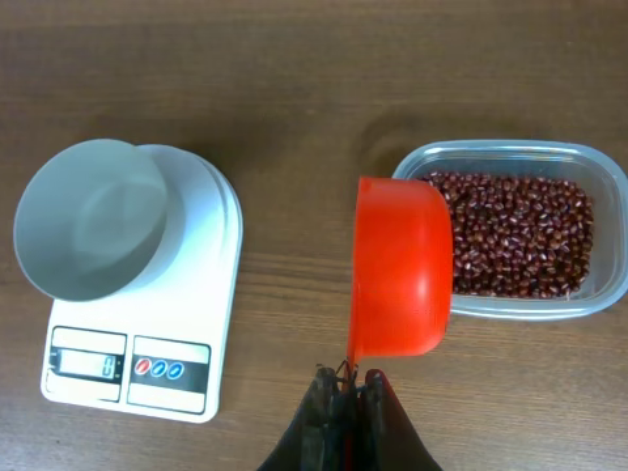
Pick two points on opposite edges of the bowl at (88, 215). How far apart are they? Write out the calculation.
Physical size ≈ 12.0 cm
Opposite edges: (48, 295), (131, 145)
Apparent size = sqrt((131 - 48)^2 + (295 - 145)^2) = 171 px
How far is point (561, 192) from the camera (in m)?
0.311
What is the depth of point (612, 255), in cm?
28.0
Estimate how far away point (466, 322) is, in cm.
34.1
